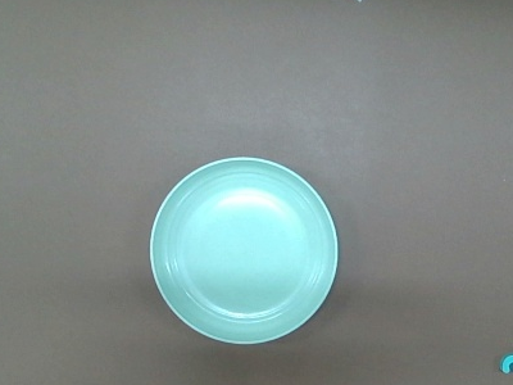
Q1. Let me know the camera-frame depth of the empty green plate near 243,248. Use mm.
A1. It's about 540 millimeters away.

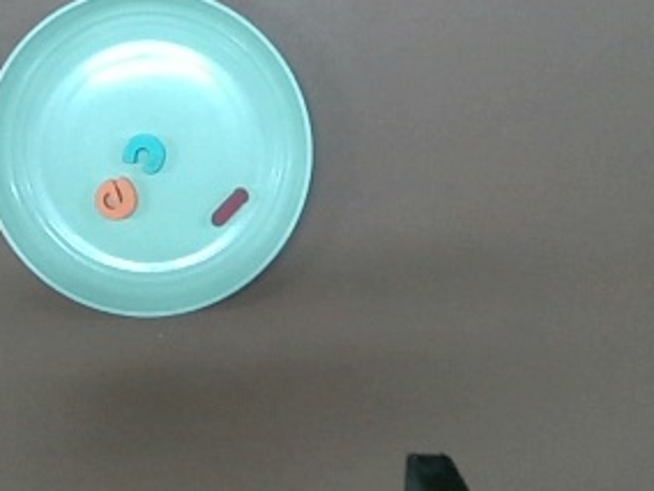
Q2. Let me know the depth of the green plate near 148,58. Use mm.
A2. It's about 545 millimeters away.

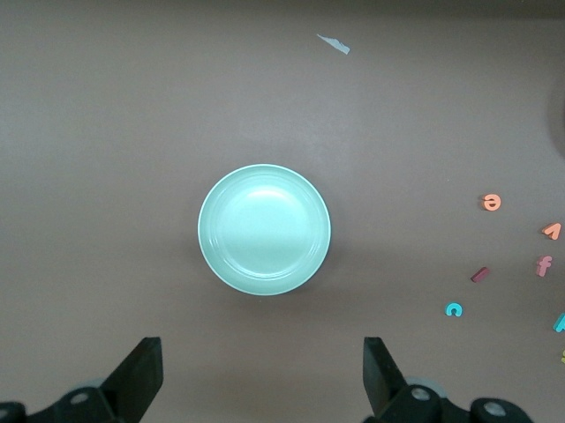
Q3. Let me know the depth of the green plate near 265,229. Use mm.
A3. It's about 526 millimeters away.

